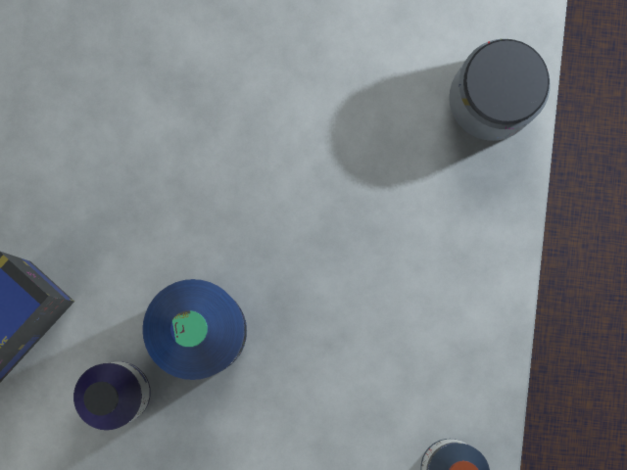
> Tell me if the bottle @ 194,329 is nearer to the camera than 1.1 metres.
a: No
b: Yes
a
> What's the distance from my viewpoint to pixel 491,334?
a: 3.21 metres
b: 5.73 metres
c: 1.79 metres
d: 10.23 metres
c
> Find the distance between the jar @ 500,89 and the camera.
a: 1.69 metres
b: 1.11 metres
a
> Guess how far pixel 599,212 is from the lens.
a: 1.82 metres
b: 2.66 metres
c: 1.25 metres
b
> What's the distance to pixel 558,120 from the camera position?
a: 16.91 metres
b: 9.14 metres
c: 2.67 metres
d: 4.94 metres
c
> So how far away from us is pixel 468,351 in this picture?
a: 1.79 metres
b: 0.93 metres
a
> Pixel 44,3 is how far from the camera?
a: 1.80 metres
b: 0.61 metres
c: 3.10 metres
d: 1.05 metres
a
